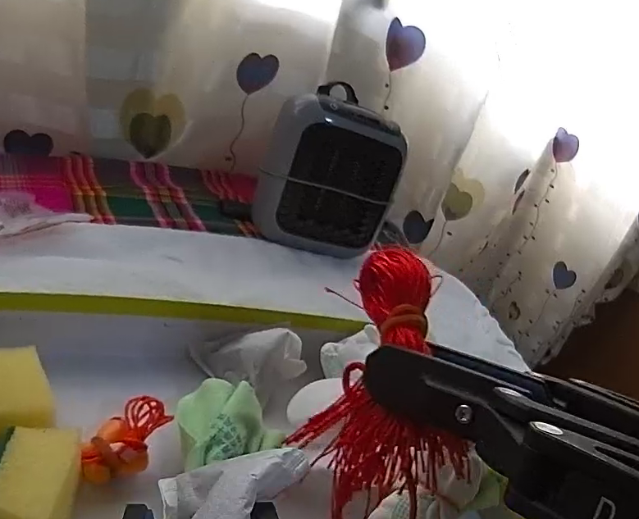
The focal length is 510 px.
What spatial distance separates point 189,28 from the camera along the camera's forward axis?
416 mm

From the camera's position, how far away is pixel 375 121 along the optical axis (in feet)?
1.341

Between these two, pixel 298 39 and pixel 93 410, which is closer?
pixel 93 410

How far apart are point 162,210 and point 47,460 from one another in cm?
29.9

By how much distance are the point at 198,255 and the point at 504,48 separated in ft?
1.510

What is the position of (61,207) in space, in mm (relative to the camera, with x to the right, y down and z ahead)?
(-191, -48, 349)

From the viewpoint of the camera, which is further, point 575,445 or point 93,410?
point 93,410

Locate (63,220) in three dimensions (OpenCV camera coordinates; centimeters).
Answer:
(-16.0, -3.2, 29.6)

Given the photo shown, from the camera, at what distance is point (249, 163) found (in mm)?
534

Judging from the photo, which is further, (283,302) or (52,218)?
(283,302)

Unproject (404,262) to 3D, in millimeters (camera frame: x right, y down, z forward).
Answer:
(30, 0, 174)

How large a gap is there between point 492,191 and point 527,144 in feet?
0.293

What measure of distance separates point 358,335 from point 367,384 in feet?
0.387

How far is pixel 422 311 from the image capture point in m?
0.167

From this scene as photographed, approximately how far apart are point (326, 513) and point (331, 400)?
0.166 ft

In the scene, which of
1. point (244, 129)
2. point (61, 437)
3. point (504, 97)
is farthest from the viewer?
point (504, 97)

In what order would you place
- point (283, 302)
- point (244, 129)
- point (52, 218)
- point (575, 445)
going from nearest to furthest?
1. point (575, 445)
2. point (52, 218)
3. point (283, 302)
4. point (244, 129)

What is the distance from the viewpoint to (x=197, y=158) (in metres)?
0.499

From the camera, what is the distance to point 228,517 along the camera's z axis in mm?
95

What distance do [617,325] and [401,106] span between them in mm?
662

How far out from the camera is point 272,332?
9.66 inches

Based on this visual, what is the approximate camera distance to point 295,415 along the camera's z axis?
21.3 centimetres

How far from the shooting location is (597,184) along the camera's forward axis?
787mm
